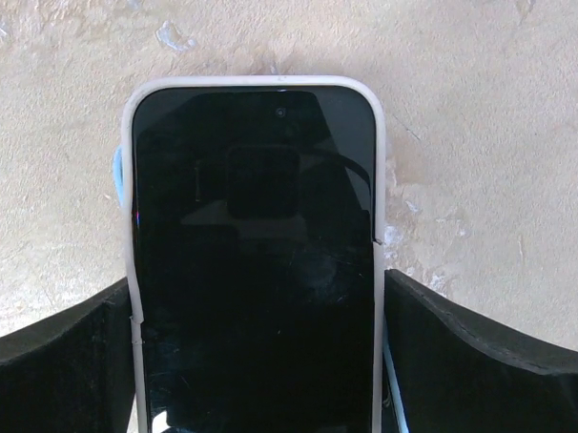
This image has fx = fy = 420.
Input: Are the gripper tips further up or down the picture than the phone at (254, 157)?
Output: Down.
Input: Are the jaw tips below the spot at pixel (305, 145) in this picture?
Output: Yes.
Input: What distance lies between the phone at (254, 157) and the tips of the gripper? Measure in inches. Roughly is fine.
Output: 2in.
